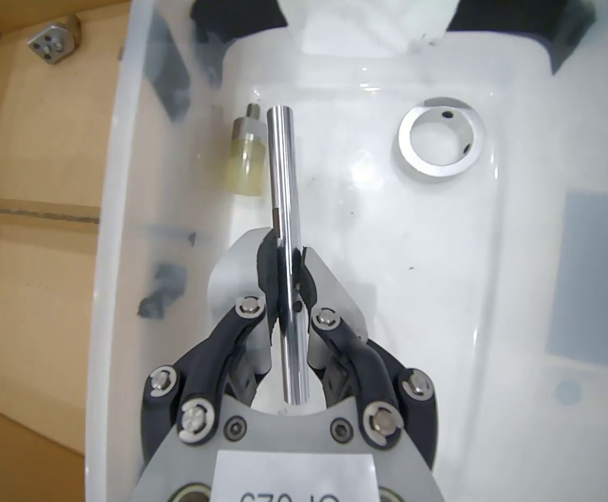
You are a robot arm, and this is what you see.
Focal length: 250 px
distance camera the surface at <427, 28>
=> I'd say 16.9 cm.
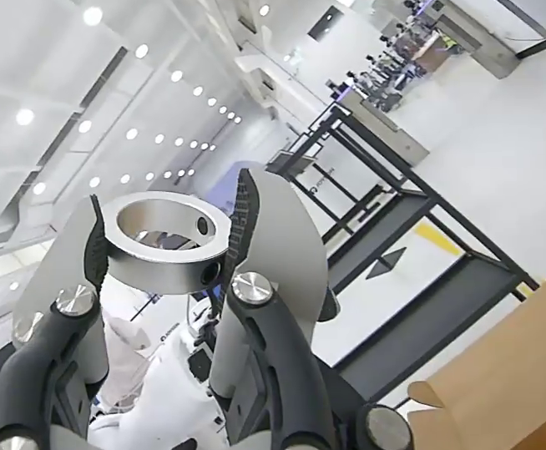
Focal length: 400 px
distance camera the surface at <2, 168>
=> I'd say 405.9 cm.
